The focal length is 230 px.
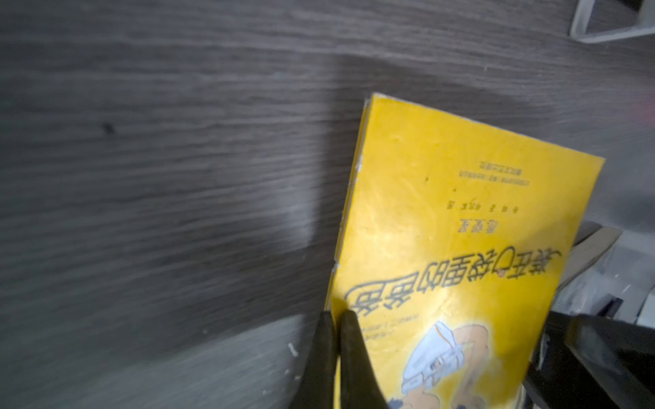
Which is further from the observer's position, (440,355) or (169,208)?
(440,355)

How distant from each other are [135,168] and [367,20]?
0.262 feet

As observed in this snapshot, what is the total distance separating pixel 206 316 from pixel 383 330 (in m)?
0.070

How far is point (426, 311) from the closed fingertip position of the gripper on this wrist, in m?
0.043

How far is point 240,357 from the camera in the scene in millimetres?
93

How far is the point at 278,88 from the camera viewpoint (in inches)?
2.74

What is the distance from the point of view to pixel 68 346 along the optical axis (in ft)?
0.216

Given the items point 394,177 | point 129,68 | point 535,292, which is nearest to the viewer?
point 129,68

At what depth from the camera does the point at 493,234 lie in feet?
0.353

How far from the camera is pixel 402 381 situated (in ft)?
0.364

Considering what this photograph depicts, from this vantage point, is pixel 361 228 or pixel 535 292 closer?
pixel 361 228

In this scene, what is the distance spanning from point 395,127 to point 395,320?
0.247 feet

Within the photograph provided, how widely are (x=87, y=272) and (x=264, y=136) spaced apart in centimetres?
6.0

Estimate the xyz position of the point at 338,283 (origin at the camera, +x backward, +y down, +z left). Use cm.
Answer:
(-8.3, 3.0, -0.1)

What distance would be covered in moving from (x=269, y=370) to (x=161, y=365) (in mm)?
42

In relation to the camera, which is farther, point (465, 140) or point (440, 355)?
point (440, 355)

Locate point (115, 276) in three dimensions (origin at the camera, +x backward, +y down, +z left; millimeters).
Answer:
(-66, 22, 64)

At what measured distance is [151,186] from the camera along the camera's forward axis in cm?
6.3

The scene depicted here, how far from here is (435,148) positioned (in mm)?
83

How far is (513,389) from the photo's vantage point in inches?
5.82

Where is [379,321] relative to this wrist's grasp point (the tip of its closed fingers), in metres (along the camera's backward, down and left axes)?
(-0.002, -0.002, -0.019)

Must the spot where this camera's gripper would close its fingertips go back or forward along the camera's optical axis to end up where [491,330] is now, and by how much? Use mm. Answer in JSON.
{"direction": "forward", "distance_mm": 31}

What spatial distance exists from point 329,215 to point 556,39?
5.82 inches

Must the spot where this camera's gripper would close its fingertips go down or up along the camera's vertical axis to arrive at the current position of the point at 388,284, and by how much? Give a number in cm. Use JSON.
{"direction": "up", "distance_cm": 1.7}

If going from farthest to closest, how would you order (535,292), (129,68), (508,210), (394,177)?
(535,292) → (508,210) → (394,177) → (129,68)

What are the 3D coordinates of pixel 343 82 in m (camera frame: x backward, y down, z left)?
(-0.078, -0.036, -0.003)

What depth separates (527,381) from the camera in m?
0.152
